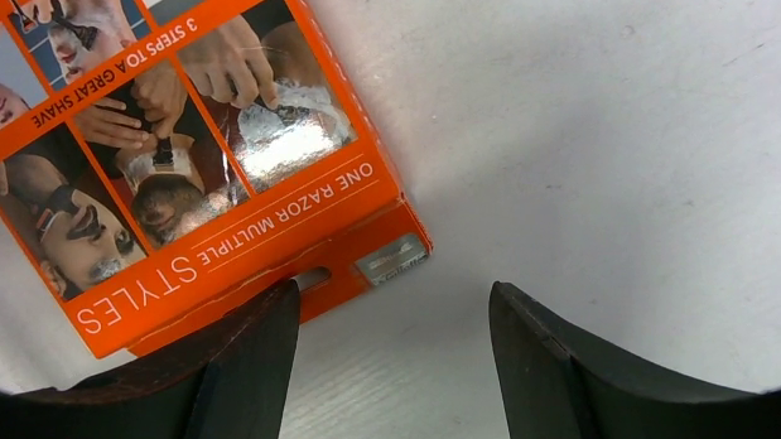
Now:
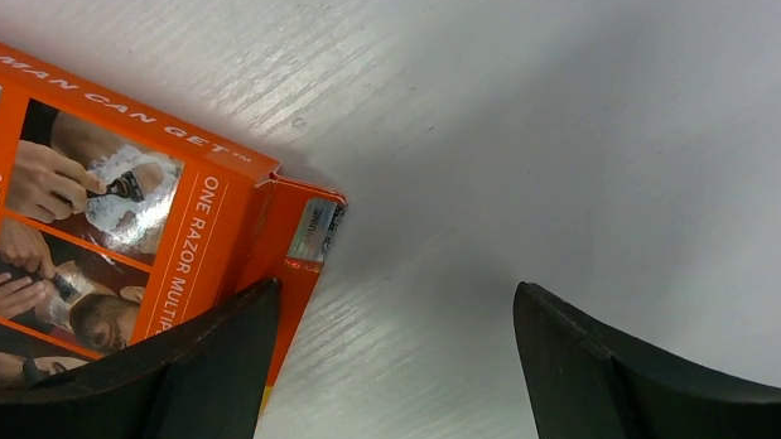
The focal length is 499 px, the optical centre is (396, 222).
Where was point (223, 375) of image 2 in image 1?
on the gripper
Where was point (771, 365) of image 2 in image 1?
out of view
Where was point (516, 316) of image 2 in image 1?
on the gripper
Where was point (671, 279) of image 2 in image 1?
out of view
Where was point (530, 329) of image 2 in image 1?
on the gripper
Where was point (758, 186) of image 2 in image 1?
out of view
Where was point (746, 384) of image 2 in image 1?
on the gripper
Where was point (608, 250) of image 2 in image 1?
out of view
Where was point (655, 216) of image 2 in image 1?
out of view
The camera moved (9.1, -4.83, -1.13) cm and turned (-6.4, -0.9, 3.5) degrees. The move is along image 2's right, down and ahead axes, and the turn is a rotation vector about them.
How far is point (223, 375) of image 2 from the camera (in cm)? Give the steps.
In image 1: it moves with the camera, so can't triangulate
Depth by eye ≈ 10.4 cm
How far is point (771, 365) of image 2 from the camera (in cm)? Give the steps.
In image 1: out of view, so can't triangulate
Depth by eye ≈ 15.7 cm
